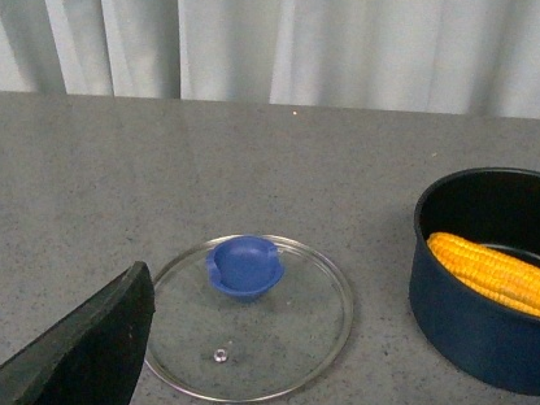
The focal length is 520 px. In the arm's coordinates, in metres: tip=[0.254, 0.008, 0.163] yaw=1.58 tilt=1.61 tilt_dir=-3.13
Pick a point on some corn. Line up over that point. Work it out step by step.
Corn: at (523, 287)
Spot straight below the gripper: below the picture
Error right in the picture ≈ 0.148 m
Error up in the picture ≈ 0.207 m
Picture right, in the arm's axes = (cos(yaw), sin(yaw)) = (cos(1.58), sin(1.58)) = (-0.009, 1.000)
Picture up, in the arm's axes = (-sin(yaw), cos(yaw)) = (-1.000, -0.009)
Move = error right · picture right + error up · picture up = 0.148 · (-0.009, 1.000) + 0.207 · (-1.000, -0.009) = (-0.208, 0.146) m
New position = tip + move = (0.254, 0.008) + (-0.208, 0.146) = (0.046, 0.154) m
Distance to move = √((-0.208)² + 0.146²) = 0.254 m
Lined up to begin with (within 0.02 m)? 0.254 ≥ 0.02, so no
